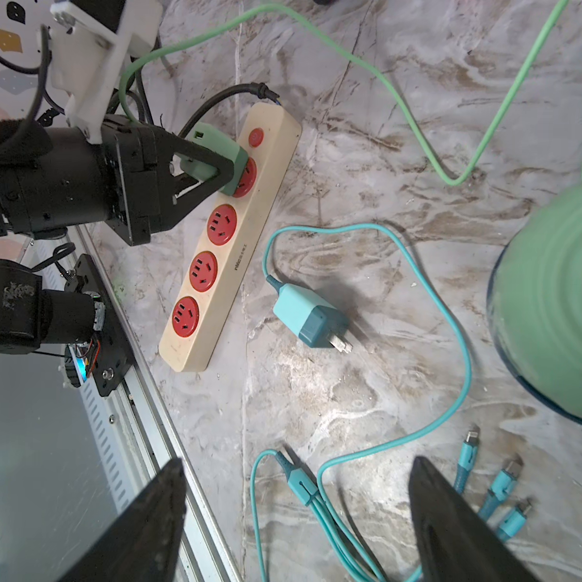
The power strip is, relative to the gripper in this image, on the left.
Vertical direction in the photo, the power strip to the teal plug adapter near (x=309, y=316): down.
